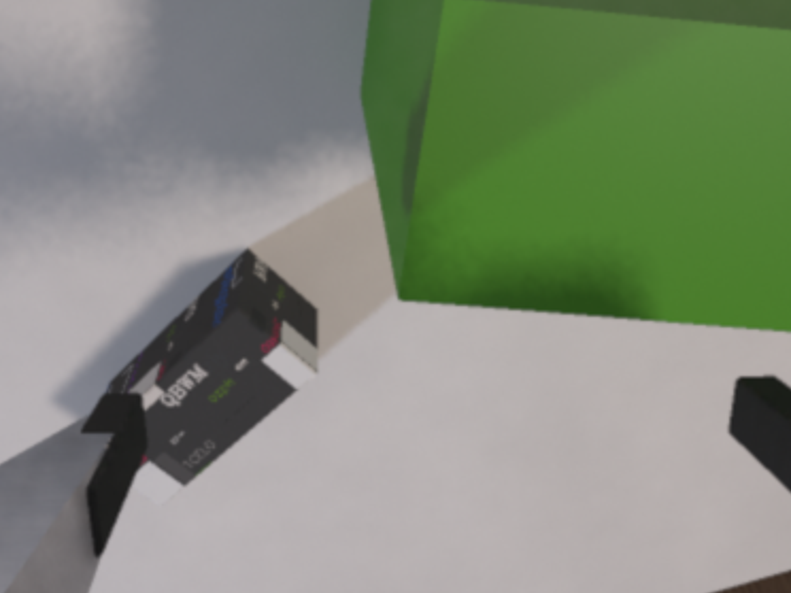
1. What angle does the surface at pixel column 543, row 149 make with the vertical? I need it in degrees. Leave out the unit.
90
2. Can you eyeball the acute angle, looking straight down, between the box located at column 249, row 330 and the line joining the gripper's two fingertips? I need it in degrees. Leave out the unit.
44
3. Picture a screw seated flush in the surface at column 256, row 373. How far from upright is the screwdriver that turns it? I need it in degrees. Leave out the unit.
0
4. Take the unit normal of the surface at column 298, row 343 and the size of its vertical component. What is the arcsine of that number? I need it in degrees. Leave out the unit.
1
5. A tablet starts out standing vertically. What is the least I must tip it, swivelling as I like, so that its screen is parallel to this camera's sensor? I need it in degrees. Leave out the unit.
63
